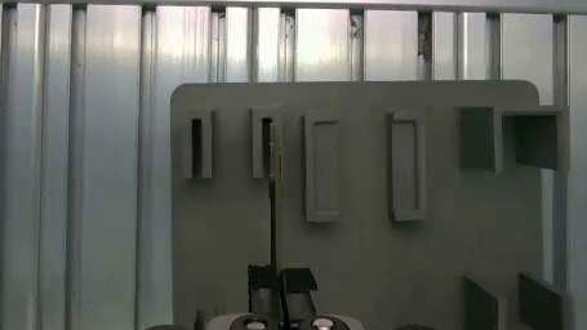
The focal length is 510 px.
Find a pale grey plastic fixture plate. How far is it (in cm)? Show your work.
Location: (409, 200)
Opposite edges: (172, 226), (540, 222)
Apparent size = sqrt((540 - 172)^2 + (226 - 222)^2) = 368 px
Actual size: about 20.5 cm
Distance = focal length * actual size / apparent size = 510 * 20.5 / 368 = 28.4 cm
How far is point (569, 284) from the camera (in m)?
0.290
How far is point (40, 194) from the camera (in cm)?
28.9
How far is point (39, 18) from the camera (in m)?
0.292
